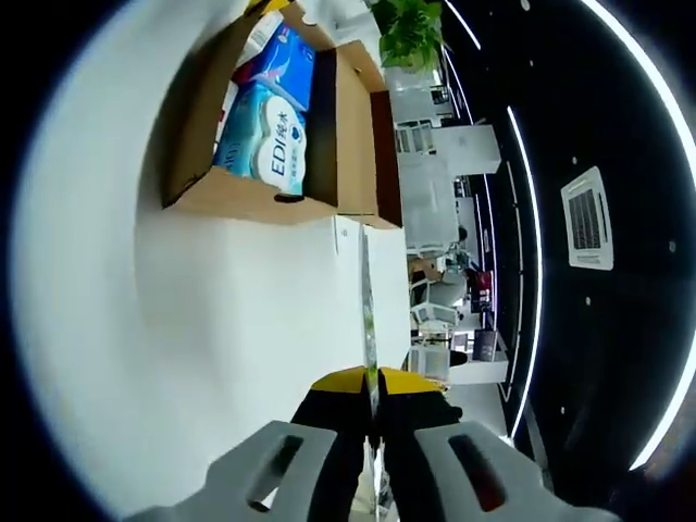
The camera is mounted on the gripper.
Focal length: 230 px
(1) Which one's further back, the surface at [519, 407] or the surface at [243, 172]?
Solution: I think the surface at [519, 407].
(2) Does the surface at [547, 200] or the surface at [461, 392] sit farther from the camera?
Solution: The surface at [461, 392] is deeper.
(3) Can you estimate how far the surface at [547, 200] is from the surface at [481, 281] (m)?
Solution: Straight line: 1.74m.
(4) Which one is more in the foreground, the surface at [481, 281] or the surface at [202, 194]?
Solution: The nearer one is the surface at [202, 194].
(5) camera to the surface at [194, 387] distance pls
[m]
Solution: That's 0.14m.
(6) Compute the norm of the vector from the surface at [461, 392] to the surface at [519, 407]. [m]
Solution: Somewhere around 1.57m.
